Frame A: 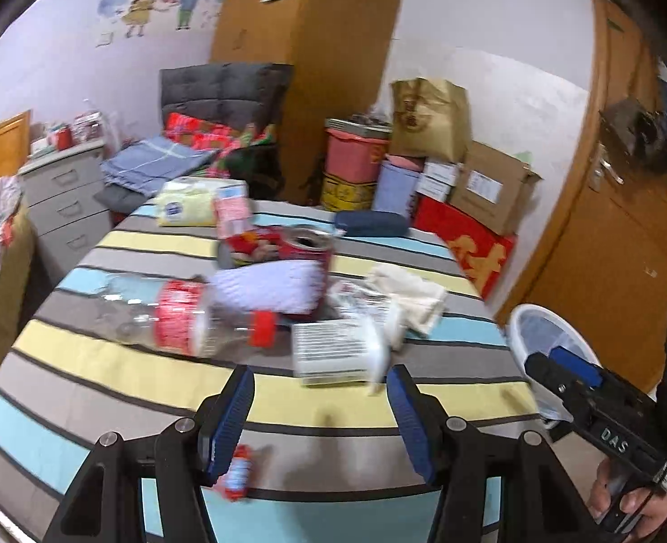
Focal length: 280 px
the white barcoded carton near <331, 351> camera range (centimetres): 18.7
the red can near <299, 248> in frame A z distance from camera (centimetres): 22.4
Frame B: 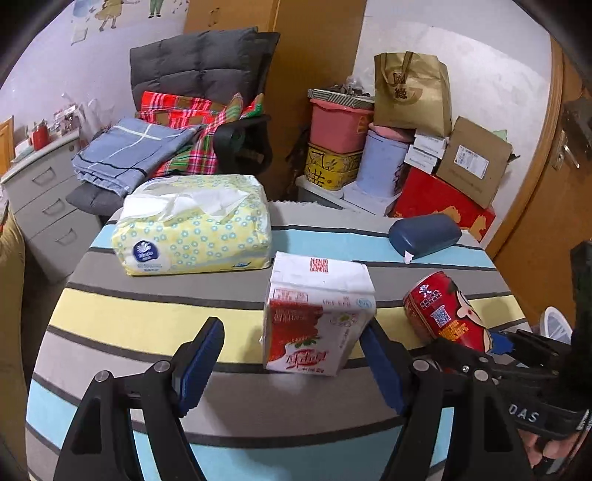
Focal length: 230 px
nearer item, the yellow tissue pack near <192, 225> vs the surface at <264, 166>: yellow tissue pack near <192, 225>
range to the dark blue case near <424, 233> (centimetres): 24.6
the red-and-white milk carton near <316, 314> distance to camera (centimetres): 10.0
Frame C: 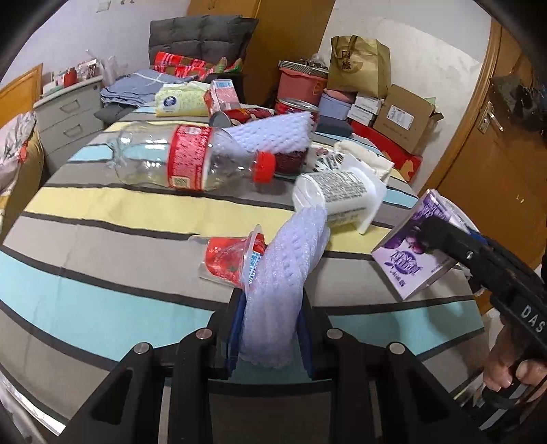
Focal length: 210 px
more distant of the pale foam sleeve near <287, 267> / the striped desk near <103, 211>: striped desk
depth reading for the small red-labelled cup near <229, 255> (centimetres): 11.7
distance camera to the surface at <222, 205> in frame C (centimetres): 17.6
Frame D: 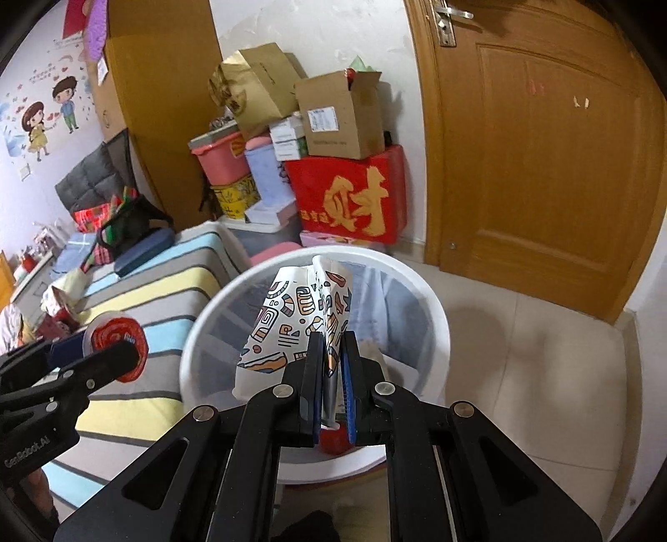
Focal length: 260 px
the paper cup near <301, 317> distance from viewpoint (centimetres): 12.9
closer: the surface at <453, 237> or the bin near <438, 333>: bin near <438, 333>
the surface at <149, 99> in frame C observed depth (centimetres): 44.1
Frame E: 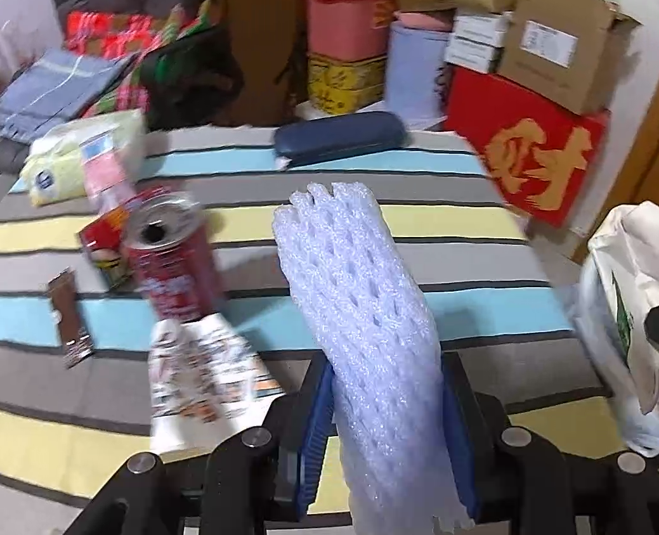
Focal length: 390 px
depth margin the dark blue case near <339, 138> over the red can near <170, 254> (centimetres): 19.7
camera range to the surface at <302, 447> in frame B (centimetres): 9.9
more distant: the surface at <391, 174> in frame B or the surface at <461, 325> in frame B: surface at <391, 174> in frame B
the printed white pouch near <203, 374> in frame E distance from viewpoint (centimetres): 20.5
